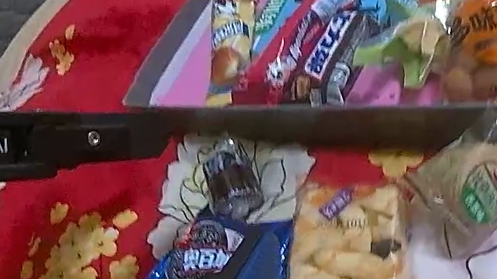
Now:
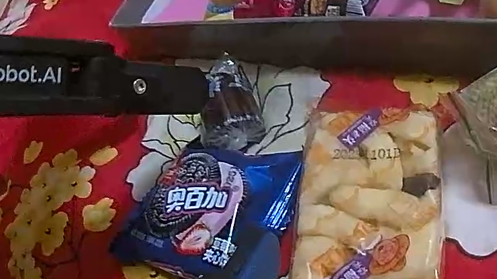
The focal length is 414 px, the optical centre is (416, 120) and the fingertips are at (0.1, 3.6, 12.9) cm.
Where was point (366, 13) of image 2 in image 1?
[343, 97]
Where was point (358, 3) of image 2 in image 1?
[336, 87]
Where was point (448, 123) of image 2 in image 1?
[410, 195]
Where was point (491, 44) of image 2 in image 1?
[449, 121]
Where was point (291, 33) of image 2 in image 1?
[280, 117]
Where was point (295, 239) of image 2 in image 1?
out of view
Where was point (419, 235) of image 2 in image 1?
out of view
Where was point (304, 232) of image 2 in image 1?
out of view
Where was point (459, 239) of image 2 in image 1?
out of view
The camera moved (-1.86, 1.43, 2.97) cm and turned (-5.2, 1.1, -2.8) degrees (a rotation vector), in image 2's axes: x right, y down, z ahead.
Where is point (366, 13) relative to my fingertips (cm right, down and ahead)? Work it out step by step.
Match in image 1: (343, 97)
Lens distortion: small
With the camera's turn undone = (343, 97) rotated by (5.2, -1.1, 2.8) degrees = (336, 55)
Parallax in y = 55 − 13 = 42 px
Pixels from centre = 55 − 120 = -65 px
Depth = (focal length × move down − pixels from centre × move ahead) / parallax = (414 × 1.43 − (-65) × 2.97) / 42 = (592.02 − (-193.05)) / 42 = 785.07 / 42 = 18.7 cm
Right of the camera ≈ -2.3 cm
Down from the camera ≈ -5.0 cm
Offset = (right, down, depth) − fingertips = (-2.3, -5.0, 18.7) − (0.1, 3.6, 12.9) = (-2.4, -8.6, 5.8) cm
Between the fingers? no
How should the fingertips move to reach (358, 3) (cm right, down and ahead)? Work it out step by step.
Match in image 1: (336, 87)
Lens distortion: too large to triangulate
Estimated depth ≈ 18.0 cm
Right of the camera ≈ -2.6 cm
Down from the camera ≈ -5.3 cm
Offset = (right, down, depth) − fingertips = (-2.6, -5.3, 18.0) − (0.1, 3.6, 12.9) = (-2.7, -8.9, 5.1) cm
Between the fingers? no
